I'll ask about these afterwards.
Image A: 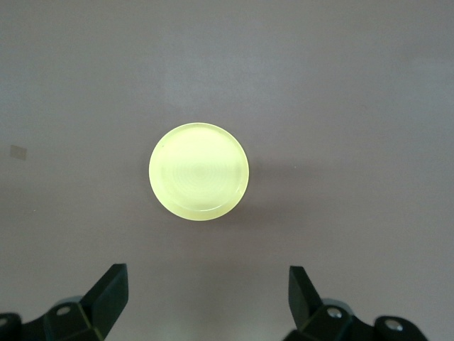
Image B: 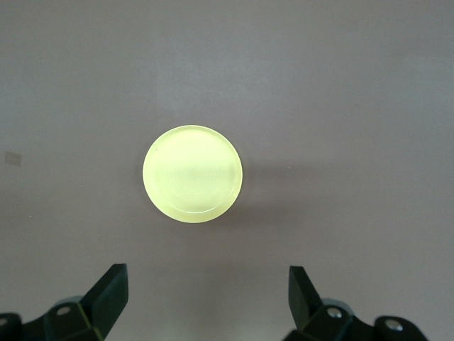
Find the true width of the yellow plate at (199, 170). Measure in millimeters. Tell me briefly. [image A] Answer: Probably around 188mm.
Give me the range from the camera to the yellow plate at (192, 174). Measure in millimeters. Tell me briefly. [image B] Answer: It's about 526mm away.
